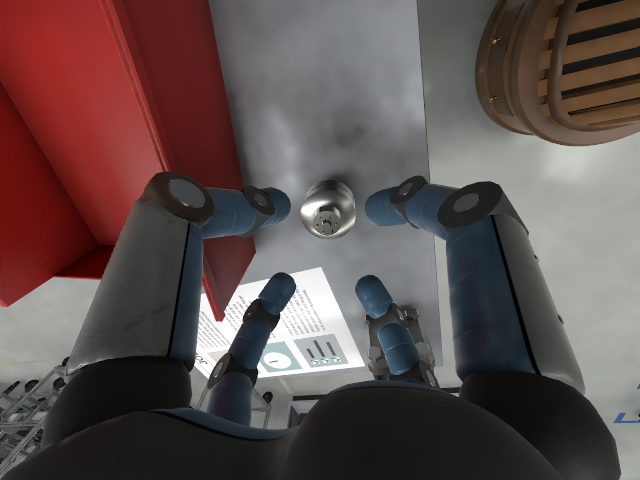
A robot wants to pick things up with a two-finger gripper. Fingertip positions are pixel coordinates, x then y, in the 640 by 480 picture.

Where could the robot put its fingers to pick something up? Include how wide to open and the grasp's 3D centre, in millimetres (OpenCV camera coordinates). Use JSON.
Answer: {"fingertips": [[292, 205], [366, 214]], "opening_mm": 71, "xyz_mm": [9, -28, 229]}

